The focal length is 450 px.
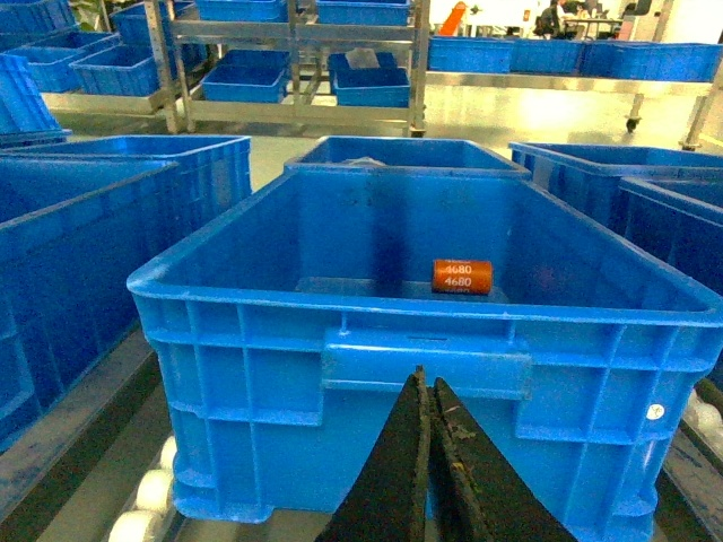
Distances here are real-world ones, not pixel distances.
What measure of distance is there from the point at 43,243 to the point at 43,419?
0.142 metres

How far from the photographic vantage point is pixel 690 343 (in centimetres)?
22.8

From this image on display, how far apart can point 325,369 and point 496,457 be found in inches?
6.20

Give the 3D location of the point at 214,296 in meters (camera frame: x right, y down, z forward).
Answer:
(-0.076, 0.007, 0.223)

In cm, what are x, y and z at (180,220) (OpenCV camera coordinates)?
(-28.6, -9.2, 68.7)

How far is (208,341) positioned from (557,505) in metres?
0.229

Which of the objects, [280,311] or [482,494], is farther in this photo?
[280,311]

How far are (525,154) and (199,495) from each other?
0.896 meters

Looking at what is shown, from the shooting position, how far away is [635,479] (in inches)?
10.57

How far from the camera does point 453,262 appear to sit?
0.618m

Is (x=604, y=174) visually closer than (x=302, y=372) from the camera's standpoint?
No

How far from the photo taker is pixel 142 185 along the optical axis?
1.792 feet

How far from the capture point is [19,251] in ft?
1.137

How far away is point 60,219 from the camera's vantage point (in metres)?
0.395

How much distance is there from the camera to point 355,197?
62.3 cm

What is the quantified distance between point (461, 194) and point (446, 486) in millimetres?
576

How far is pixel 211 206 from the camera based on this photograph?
2.740ft

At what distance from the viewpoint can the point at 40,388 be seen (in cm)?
37.4

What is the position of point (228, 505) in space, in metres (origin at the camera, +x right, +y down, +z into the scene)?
(-0.089, 0.143, 0.288)

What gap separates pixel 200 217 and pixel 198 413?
1.944ft

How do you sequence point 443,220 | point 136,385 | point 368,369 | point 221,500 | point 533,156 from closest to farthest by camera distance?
point 368,369
point 221,500
point 136,385
point 443,220
point 533,156

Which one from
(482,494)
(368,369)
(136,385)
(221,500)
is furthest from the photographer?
(136,385)

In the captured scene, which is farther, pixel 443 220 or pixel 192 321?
pixel 443 220
